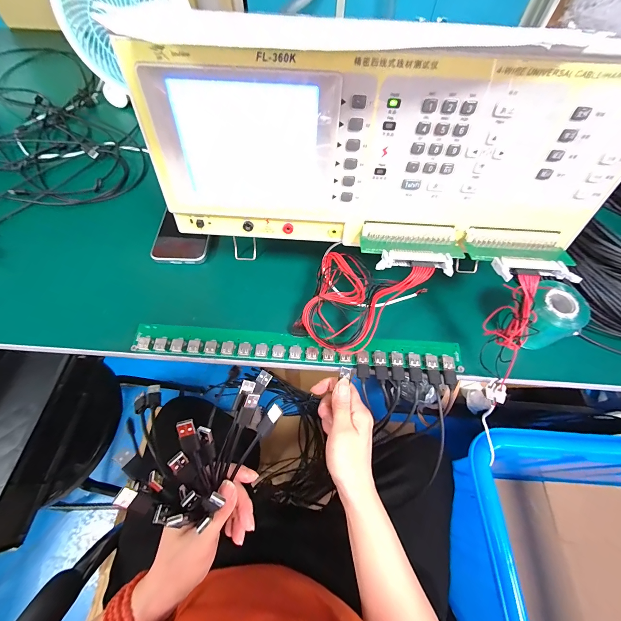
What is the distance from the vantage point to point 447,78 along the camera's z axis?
0.684ft

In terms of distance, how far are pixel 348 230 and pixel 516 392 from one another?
116.0cm

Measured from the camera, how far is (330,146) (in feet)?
0.804

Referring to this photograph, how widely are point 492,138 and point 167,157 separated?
0.913 feet

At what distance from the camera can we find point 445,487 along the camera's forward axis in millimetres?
483

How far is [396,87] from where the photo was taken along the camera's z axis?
214 millimetres

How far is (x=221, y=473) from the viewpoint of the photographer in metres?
0.268

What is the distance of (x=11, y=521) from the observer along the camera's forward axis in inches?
18.15

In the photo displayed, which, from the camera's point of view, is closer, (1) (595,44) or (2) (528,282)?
(1) (595,44)

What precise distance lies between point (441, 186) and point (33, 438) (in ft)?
2.308

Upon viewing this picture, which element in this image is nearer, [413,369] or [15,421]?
[413,369]

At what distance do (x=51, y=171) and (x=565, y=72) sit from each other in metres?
0.706

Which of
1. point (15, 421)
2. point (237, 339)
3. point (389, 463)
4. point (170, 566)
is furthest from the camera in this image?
point (15, 421)

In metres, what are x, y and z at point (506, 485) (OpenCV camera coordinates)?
(0.614, 0.548, 0.898)

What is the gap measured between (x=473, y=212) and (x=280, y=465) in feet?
3.086

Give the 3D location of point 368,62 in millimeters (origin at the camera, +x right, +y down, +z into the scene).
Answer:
(42, -177, 205)

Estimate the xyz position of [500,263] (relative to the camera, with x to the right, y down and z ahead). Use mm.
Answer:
(178, -44, 269)

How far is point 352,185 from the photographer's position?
0.268m

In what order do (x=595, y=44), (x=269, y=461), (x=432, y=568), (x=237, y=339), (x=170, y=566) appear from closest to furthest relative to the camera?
(x=595, y=44), (x=170, y=566), (x=237, y=339), (x=432, y=568), (x=269, y=461)

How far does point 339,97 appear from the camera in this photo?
219 mm

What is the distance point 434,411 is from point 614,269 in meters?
0.660

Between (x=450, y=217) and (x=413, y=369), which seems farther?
(x=413, y=369)

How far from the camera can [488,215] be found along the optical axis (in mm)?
282
